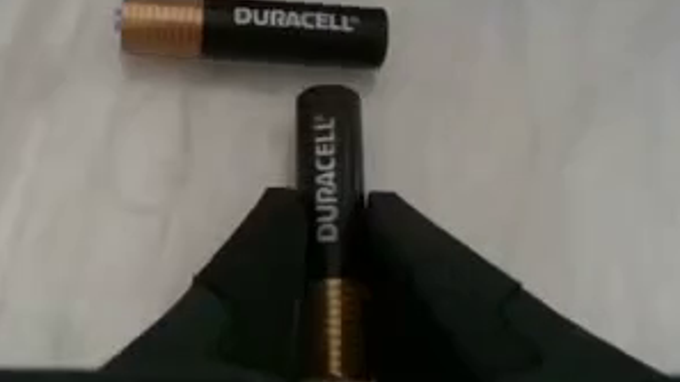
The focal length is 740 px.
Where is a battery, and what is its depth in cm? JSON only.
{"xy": [177, 24], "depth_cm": 9.6}
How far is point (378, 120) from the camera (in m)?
0.10
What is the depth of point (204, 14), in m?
0.10
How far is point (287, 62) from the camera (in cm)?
9.8
